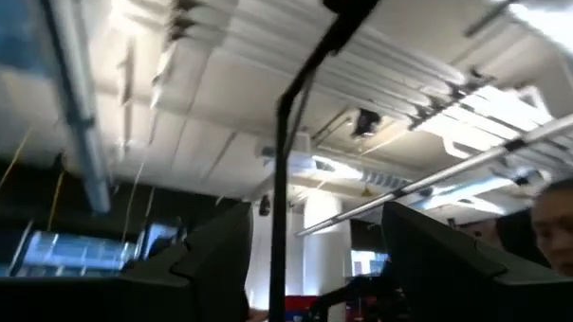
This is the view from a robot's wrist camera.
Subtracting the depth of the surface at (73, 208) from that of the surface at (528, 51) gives -1.80m.
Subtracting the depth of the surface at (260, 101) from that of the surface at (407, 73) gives -0.48m.
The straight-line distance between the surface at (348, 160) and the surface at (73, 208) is 2.98m.
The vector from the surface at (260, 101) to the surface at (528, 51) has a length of 1.56m.
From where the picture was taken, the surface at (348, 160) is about 2.88m away.
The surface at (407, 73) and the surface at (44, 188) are 3.73m apart.
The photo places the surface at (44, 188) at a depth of 3.28m.
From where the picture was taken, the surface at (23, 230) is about 3.12m away.
